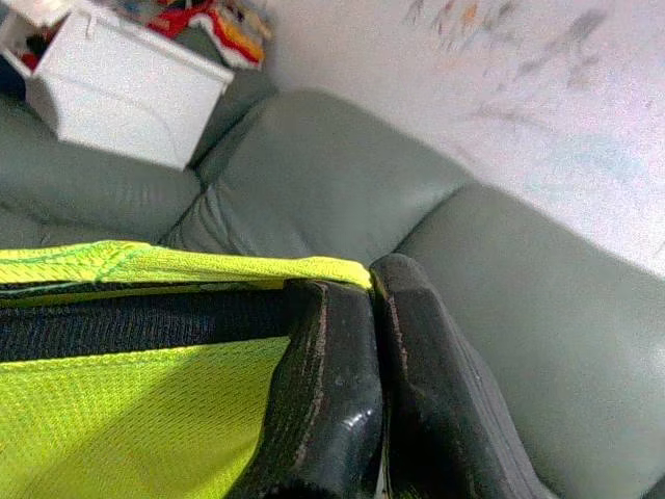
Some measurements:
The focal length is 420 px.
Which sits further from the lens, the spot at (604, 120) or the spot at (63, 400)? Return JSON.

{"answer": "spot at (604, 120)"}

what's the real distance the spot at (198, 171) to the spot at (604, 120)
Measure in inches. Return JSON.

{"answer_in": 36}

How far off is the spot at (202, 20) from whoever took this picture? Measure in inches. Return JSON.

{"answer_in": 50}

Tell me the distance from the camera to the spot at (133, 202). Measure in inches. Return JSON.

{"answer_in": 39}

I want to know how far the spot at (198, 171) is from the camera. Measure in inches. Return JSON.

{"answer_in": 42}

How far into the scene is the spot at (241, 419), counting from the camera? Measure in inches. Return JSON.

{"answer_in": 4}

